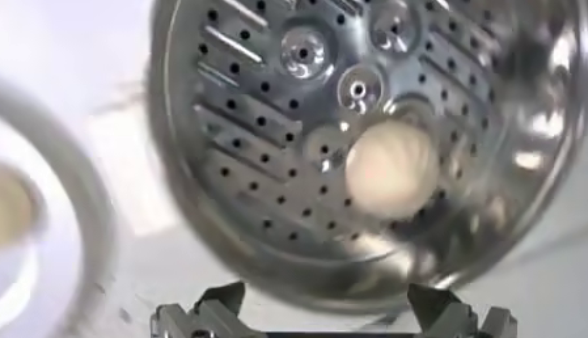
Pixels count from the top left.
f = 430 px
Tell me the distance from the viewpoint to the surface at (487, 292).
50 centimeters

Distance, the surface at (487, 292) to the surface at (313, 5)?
39 centimeters

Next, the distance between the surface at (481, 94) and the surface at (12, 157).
42 centimeters

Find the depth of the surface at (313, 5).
33 centimeters

